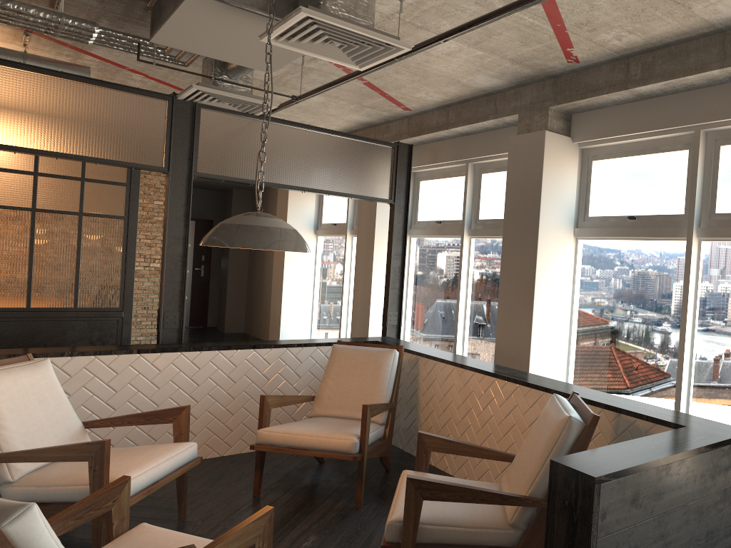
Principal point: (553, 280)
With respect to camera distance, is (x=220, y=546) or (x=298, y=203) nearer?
(x=220, y=546)

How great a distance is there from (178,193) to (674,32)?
4.02 metres

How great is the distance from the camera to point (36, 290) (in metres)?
5.02

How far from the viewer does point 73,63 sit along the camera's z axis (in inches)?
191

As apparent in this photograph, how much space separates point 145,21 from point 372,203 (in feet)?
9.76

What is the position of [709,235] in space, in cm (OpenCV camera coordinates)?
(109, -32, 418)

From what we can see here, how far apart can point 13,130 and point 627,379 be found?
15.5ft

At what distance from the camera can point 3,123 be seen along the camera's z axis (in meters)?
4.06

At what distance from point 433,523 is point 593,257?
2.87 metres

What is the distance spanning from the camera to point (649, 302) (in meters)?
4.58

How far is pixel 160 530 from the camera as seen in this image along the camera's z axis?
2287 mm

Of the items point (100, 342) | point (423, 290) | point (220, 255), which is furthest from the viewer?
point (220, 255)

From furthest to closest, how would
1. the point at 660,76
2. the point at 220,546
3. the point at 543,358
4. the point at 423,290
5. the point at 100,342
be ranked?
the point at 423,290 → the point at 100,342 → the point at 543,358 → the point at 660,76 → the point at 220,546

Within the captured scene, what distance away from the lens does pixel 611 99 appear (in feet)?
14.8

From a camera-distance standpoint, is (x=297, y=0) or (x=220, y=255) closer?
(x=297, y=0)

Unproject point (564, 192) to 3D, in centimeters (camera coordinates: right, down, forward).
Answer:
(9, -73, 497)

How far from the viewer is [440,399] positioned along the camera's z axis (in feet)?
14.7

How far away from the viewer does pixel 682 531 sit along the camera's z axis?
252cm

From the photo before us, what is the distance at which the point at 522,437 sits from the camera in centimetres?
381

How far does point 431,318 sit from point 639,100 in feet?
11.7

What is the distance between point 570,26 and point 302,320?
22.8ft

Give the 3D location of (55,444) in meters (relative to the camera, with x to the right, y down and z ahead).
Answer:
(-2.55, 0.84, 3.04)

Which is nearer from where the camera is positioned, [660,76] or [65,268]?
[660,76]
